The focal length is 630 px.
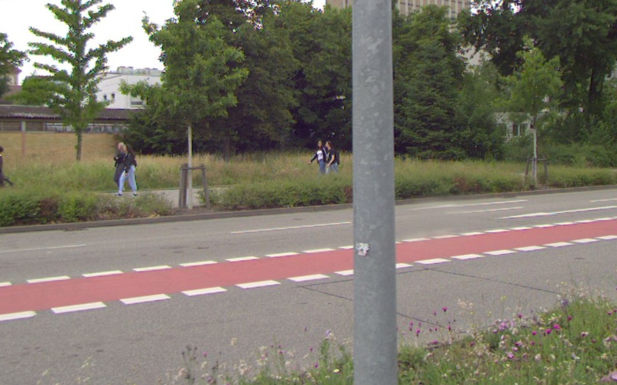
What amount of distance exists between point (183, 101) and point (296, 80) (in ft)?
85.2

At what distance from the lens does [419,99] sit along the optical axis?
35934 mm

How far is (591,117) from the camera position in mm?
40266

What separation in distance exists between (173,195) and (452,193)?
29.1ft

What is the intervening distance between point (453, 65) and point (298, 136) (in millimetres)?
12443

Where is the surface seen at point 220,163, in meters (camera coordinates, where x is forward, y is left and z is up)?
(24.67, 3.46, 1.11)

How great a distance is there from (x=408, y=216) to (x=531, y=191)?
891cm

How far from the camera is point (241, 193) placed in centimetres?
1725

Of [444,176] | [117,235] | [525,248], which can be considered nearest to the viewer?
[525,248]

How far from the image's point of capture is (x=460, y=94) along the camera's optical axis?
3467cm

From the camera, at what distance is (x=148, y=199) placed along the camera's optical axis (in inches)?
624

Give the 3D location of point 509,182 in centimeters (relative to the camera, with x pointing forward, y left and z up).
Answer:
(2277, -709, 36)

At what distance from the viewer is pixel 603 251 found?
9377 millimetres

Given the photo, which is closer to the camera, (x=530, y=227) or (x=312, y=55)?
(x=530, y=227)

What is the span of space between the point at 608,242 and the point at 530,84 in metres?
15.0

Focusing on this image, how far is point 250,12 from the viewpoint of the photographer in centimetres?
2890

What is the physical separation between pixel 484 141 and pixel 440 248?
26495 mm

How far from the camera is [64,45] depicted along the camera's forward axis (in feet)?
79.5

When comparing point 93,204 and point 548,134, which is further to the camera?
point 548,134

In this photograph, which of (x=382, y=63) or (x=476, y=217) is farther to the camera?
(x=476, y=217)

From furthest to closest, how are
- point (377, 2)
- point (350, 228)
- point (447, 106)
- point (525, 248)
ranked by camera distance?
point (447, 106) > point (350, 228) > point (525, 248) > point (377, 2)

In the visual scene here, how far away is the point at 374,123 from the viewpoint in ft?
9.49

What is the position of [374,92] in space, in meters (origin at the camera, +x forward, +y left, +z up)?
(2.91, -0.31, 0.45)
